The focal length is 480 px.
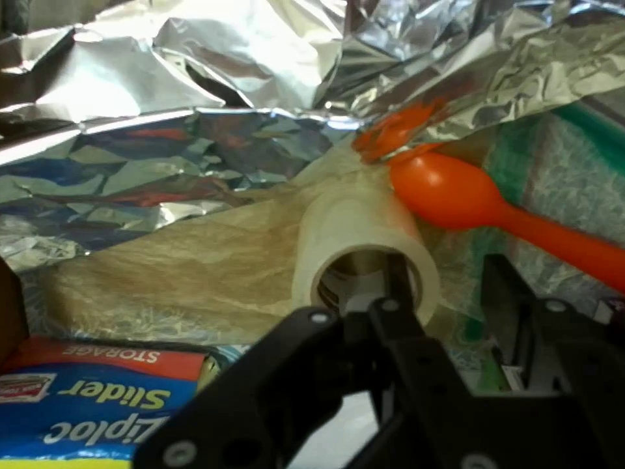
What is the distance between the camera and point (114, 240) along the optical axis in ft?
0.694

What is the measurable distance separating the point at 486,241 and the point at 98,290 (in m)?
0.188

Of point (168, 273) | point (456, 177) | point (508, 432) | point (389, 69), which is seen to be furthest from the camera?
point (168, 273)

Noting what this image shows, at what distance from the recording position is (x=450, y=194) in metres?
0.200

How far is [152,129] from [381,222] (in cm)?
8.9

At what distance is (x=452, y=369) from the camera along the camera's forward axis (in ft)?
0.302

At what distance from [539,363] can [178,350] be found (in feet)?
0.612

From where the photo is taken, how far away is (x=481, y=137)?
0.666 ft

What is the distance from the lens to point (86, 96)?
19.1cm

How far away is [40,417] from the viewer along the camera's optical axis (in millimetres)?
207

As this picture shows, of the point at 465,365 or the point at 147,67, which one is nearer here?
the point at 147,67

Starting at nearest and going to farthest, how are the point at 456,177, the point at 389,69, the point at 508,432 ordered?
the point at 508,432, the point at 389,69, the point at 456,177

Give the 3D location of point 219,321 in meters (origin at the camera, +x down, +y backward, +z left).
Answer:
(0.044, -0.245, 0.046)

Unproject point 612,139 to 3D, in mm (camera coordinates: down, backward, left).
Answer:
(-42, -200, -132)

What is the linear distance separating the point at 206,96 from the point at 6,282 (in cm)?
13.4

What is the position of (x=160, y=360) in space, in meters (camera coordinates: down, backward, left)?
(0.061, -0.239, 0.073)

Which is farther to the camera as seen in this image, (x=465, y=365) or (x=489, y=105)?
(x=465, y=365)

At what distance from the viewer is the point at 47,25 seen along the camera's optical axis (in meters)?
0.190

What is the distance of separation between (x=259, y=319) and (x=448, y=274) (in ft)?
0.318

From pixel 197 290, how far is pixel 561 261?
7.06 inches

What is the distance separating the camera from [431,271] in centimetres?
17.8

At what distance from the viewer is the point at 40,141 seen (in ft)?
0.572
